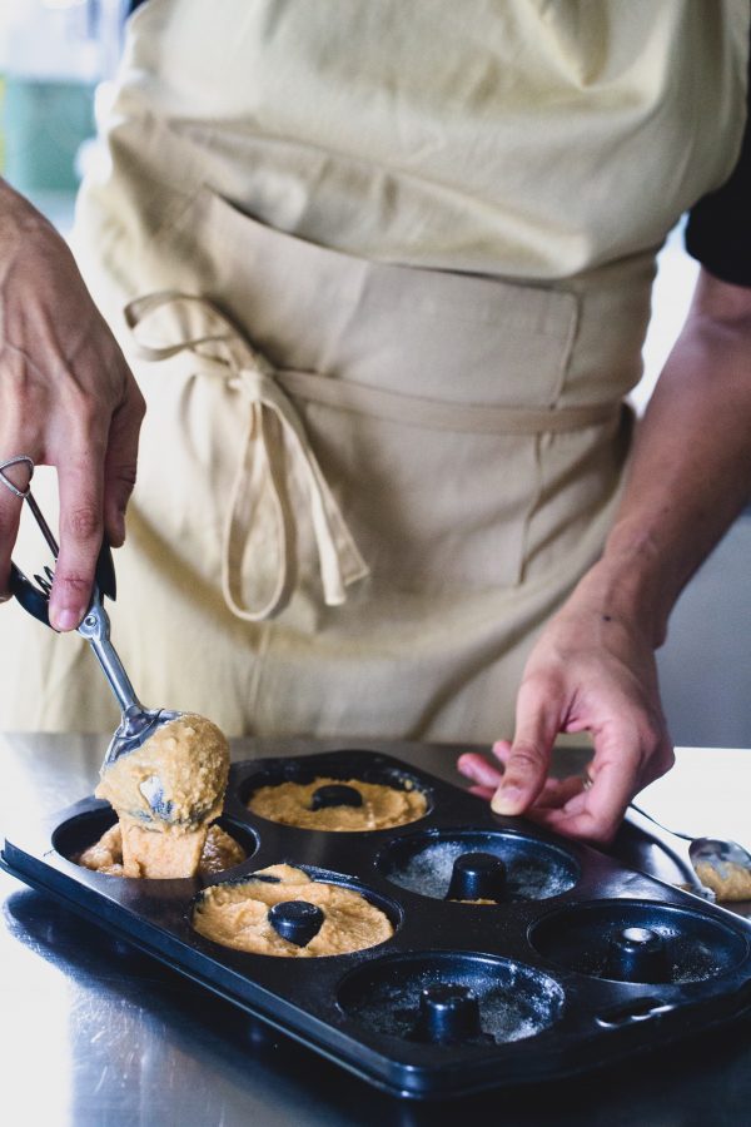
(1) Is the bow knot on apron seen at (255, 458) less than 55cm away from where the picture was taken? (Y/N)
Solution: N
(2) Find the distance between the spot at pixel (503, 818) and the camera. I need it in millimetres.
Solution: Approximately 948mm
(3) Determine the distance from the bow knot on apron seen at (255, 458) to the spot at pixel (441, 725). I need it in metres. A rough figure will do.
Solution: Approximately 0.18m
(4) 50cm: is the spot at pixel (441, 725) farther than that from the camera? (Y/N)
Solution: Y
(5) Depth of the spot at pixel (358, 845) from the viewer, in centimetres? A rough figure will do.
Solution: Approximately 91cm
